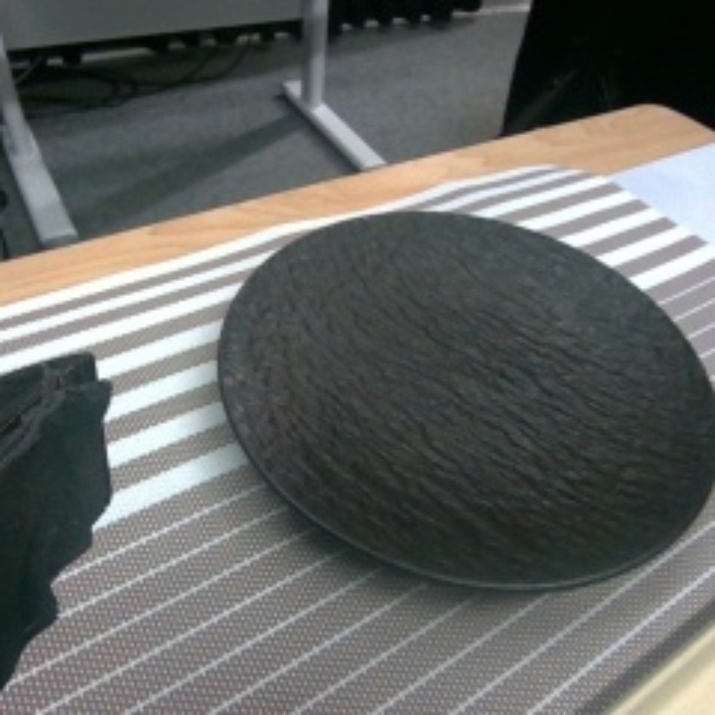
If something struck the brown-and-white striped placemat at <230, 615> on its right as seen in the photo, would the brown-and-white striped placemat at <230, 615> move toward the middle or the edge of the frame?
A. the middle
B. the edge
B
Would it be wrong to say the part of the brown-and-white striped placemat at <230, 615> is in the right half of the picture?
A. yes
B. no
A
